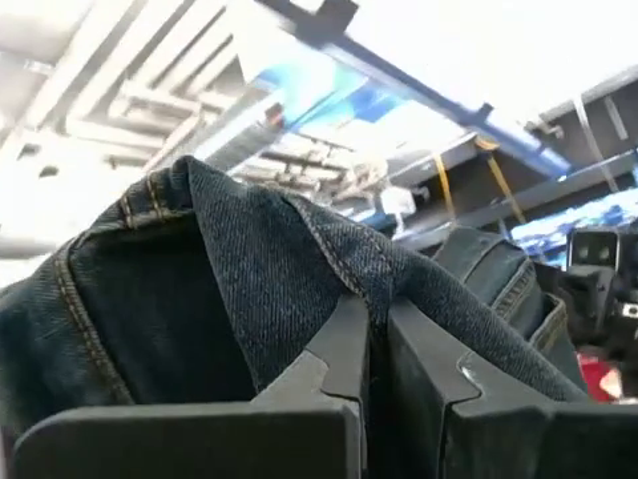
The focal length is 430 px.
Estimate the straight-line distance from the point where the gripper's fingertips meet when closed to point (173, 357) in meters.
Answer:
0.062

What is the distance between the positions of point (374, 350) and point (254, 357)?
35mm

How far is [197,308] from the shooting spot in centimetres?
12.8

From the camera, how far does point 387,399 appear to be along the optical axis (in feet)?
0.299

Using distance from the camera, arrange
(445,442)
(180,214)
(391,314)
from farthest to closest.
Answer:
(180,214) > (391,314) > (445,442)

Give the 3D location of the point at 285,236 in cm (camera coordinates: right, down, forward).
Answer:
(-0.9, -0.1, 11.6)

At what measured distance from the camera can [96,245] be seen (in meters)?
0.132

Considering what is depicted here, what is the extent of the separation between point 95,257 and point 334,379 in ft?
0.324

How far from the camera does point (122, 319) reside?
130 millimetres

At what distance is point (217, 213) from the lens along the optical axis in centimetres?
12.0

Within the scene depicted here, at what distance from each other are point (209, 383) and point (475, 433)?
9.3cm

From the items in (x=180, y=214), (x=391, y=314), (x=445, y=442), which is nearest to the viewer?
(x=445, y=442)

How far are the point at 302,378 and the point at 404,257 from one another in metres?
0.054

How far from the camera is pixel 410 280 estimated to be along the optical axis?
10.8 cm

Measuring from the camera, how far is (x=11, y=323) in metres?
0.131

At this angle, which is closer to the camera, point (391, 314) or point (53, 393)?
point (391, 314)

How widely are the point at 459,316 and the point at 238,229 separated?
6.2cm

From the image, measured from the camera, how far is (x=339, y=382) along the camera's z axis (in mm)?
64

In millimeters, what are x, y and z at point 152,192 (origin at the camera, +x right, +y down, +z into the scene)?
(-50, -14, 130)

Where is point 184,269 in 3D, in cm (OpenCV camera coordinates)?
(-4.0, 0.9, 13.1)

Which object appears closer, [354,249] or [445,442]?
[445,442]

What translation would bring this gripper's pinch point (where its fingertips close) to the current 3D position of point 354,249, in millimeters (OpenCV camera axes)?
(-6, -18, 1)

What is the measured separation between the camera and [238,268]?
0.378 feet

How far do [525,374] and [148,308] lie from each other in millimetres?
106

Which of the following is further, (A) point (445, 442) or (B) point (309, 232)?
(B) point (309, 232)
